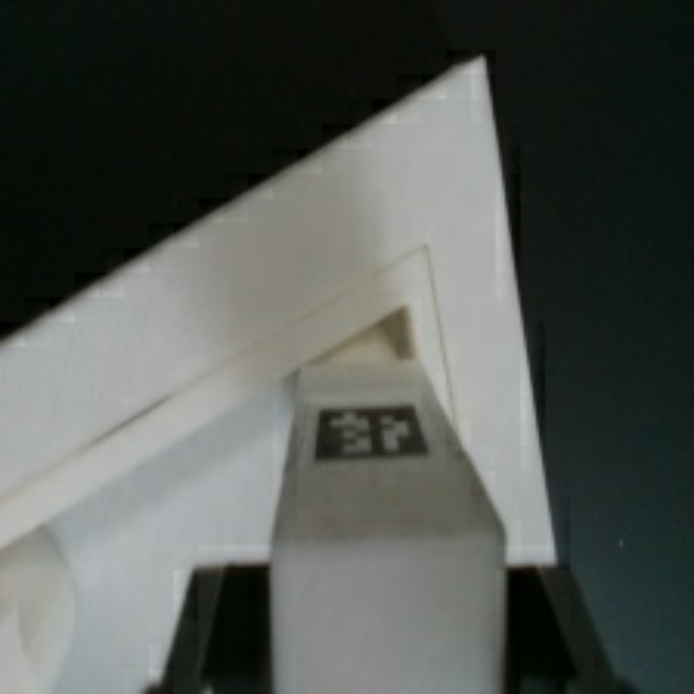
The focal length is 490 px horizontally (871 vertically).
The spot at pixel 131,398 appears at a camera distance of 12.5 centimetres.
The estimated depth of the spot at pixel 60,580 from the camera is 15.3 centimetres.
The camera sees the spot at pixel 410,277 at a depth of 12.4 centimetres.
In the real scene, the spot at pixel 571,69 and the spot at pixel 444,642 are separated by 12.0 centimetres, point to point.
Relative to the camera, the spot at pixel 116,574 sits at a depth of 15.9 centimetres.
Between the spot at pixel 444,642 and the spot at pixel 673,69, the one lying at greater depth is the spot at pixel 673,69.
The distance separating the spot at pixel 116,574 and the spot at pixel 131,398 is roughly 5.2 centimetres.
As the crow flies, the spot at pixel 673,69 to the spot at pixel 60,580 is 20.8 centimetres.
